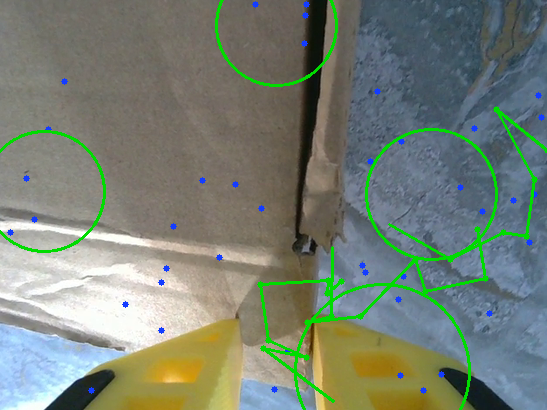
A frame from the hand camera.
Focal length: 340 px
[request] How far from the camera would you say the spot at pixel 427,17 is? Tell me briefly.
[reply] Estimated at 4.0 inches.
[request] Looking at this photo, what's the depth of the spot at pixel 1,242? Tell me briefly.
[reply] Approximately 6.0 inches.
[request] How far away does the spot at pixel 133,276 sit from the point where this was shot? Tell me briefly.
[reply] Roughly 5.3 inches from the viewpoint.
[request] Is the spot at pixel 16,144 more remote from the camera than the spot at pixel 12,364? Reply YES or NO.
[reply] NO
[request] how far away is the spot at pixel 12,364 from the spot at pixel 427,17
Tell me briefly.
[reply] Around 10.7 inches, point to point.
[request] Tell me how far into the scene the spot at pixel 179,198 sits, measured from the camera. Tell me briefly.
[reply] 4.7 inches, roughly.
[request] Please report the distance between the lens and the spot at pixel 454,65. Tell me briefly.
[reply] The depth is 4.0 inches.
